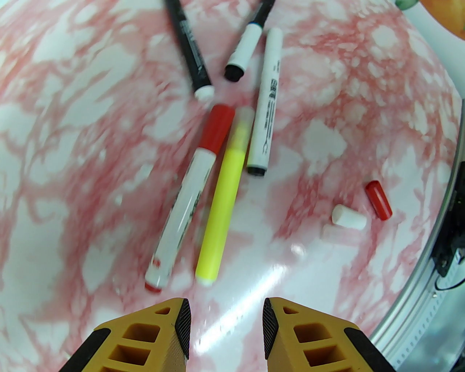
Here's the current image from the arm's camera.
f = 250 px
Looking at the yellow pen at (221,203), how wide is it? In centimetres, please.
Somewhere near 1.5 centimetres.
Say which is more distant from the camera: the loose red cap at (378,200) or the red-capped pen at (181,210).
the loose red cap
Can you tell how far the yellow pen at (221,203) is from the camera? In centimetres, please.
Maybe 16.9 centimetres.
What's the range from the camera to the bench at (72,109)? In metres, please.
Its depth is about 0.165 metres.
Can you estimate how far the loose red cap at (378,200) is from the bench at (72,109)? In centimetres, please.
Roughly 28.3 centimetres.
